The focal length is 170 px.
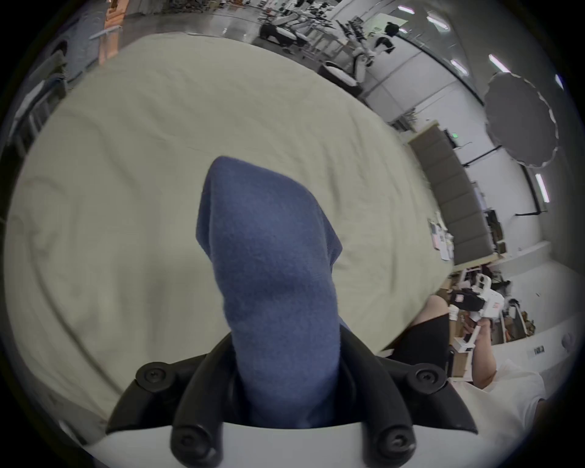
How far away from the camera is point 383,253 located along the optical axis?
369 mm

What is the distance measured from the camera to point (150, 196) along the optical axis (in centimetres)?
16.2

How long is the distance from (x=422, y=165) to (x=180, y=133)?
5.323ft

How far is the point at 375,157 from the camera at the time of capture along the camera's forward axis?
0.55 meters

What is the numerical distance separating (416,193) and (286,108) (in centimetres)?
78.3

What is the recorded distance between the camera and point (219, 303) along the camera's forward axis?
6.84 inches

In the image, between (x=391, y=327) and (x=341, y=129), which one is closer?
(x=391, y=327)

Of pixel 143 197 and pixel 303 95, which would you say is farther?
pixel 303 95

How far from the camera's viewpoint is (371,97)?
2.53m

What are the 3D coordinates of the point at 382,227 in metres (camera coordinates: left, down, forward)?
(-0.230, -0.018, 0.403)

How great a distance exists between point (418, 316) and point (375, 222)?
33.7cm

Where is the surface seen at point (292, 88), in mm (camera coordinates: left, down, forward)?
(-1, -468, 426)

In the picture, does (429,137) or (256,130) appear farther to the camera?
(429,137)

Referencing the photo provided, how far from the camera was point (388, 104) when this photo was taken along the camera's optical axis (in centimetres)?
226.3

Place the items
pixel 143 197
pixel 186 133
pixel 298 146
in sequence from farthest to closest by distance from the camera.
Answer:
pixel 298 146, pixel 186 133, pixel 143 197

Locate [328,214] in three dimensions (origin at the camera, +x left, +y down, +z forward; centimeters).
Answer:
(-6.4, -3.7, 30.6)

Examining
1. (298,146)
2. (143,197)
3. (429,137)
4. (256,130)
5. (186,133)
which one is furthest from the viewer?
(429,137)

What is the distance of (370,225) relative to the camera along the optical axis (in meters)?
0.38

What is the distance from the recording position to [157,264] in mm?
150

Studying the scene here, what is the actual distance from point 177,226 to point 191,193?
4.8cm

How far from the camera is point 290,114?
358mm

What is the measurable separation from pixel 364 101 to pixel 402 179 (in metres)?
3.38

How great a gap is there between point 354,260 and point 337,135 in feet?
1.18
